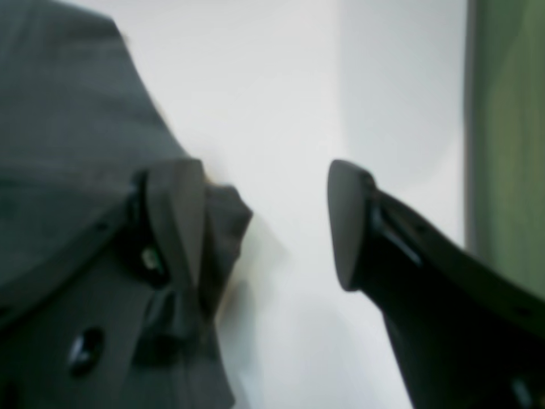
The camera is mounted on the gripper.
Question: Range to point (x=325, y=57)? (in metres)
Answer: About 0.216 metres from the camera.

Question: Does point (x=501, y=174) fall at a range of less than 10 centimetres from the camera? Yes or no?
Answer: no

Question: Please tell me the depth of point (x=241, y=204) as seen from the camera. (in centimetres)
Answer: Around 17.7 centimetres.

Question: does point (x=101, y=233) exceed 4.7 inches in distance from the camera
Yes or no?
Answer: no

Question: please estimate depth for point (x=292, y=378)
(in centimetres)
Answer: About 16.0 centimetres.

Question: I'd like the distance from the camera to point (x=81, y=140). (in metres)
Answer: 0.156 metres or so.

